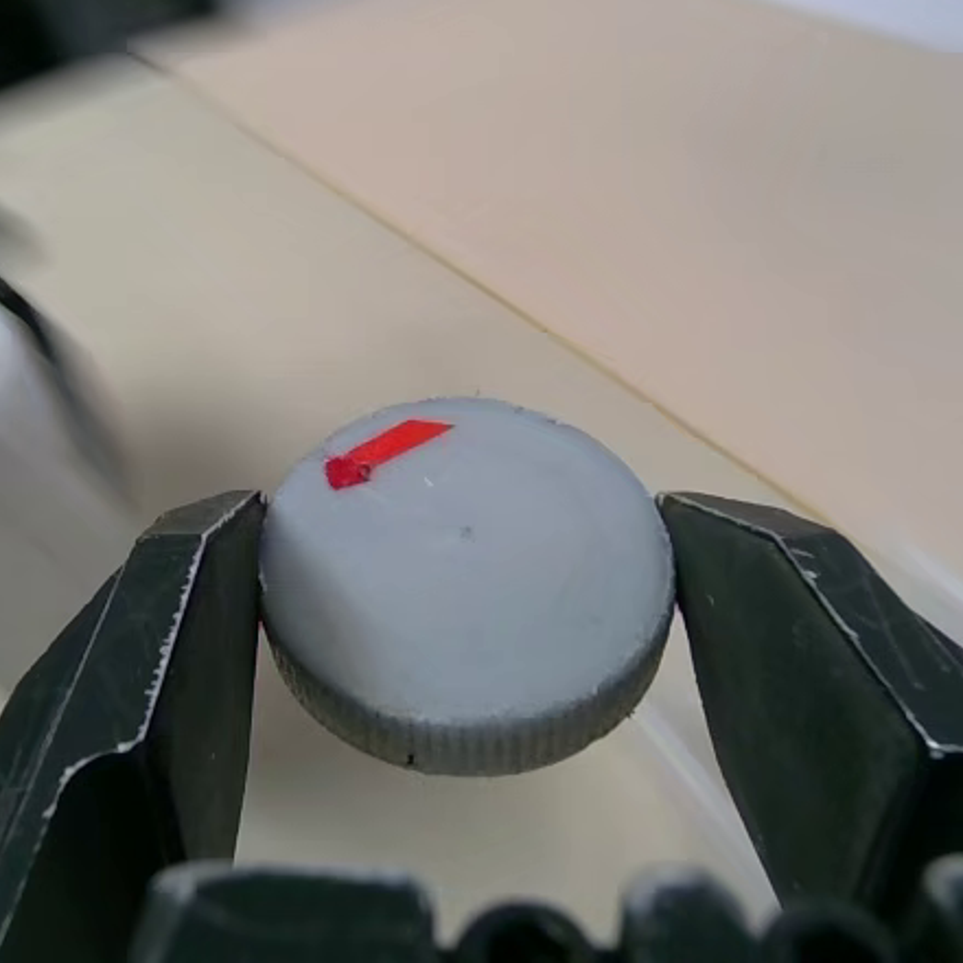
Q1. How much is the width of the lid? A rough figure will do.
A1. 4 centimeters

